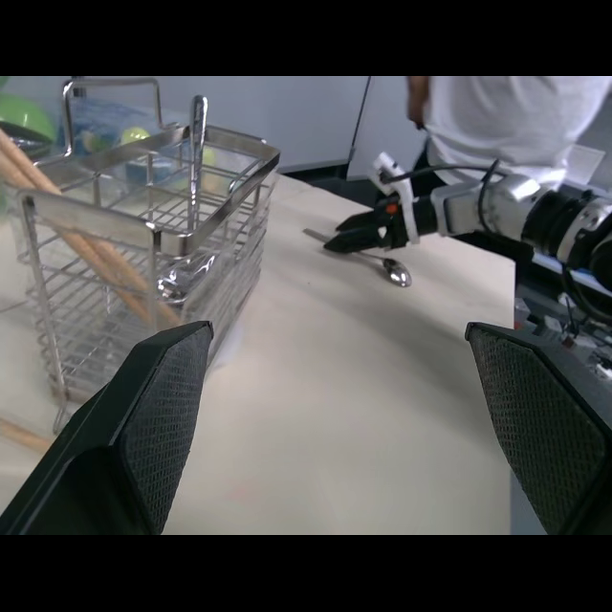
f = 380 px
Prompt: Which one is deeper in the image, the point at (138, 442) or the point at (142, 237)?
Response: The point at (142, 237).

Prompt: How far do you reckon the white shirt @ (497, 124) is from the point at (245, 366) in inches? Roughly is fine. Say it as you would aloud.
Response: Thirty-four inches.

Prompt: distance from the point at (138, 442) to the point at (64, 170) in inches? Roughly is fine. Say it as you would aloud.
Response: Seven inches.

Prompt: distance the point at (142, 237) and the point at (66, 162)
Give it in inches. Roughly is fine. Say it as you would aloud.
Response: Three inches.

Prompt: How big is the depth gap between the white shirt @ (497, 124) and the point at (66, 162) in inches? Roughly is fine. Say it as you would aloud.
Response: Twenty-six inches.

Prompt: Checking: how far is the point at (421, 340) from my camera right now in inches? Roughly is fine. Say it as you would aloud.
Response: Fifteen inches.

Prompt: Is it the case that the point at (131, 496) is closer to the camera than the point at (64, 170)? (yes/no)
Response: Yes.

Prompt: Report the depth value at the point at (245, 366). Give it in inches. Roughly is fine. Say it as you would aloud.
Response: Twelve inches.

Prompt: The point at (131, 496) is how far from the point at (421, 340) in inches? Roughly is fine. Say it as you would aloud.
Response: Fourteen inches.

